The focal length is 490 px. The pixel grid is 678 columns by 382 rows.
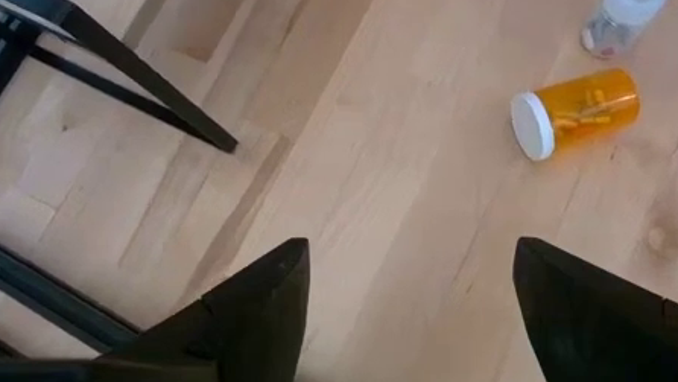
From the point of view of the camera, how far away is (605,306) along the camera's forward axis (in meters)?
0.071

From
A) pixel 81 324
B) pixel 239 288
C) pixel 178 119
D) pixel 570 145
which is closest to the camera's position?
pixel 239 288

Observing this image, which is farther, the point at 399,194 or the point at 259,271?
the point at 399,194

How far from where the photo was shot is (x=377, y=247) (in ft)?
1.089

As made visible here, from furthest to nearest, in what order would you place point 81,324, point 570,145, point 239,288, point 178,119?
point 178,119 → point 81,324 → point 570,145 → point 239,288

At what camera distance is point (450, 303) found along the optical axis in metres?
0.317

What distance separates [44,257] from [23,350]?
0.064 meters

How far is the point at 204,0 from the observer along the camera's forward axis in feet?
1.274

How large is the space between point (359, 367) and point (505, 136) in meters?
0.183

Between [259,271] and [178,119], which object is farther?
[178,119]

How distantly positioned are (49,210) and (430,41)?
30.8cm

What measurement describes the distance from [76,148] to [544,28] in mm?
359

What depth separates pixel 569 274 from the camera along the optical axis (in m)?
0.082

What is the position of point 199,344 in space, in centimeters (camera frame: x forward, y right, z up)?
(6.3, -1.7, -1.9)

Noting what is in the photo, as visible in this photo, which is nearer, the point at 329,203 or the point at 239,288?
the point at 239,288

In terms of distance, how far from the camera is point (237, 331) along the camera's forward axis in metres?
0.066

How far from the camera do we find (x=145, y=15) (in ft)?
0.754

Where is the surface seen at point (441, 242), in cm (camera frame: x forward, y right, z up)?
(32.6, 6.9, -3.4)

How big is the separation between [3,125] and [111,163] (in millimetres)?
99

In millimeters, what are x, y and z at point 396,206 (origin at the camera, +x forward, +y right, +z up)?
(336, 39, -10)

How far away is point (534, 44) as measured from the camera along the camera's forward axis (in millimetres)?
343

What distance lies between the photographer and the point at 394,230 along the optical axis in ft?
1.092

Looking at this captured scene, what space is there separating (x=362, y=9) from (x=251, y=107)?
0.111 m
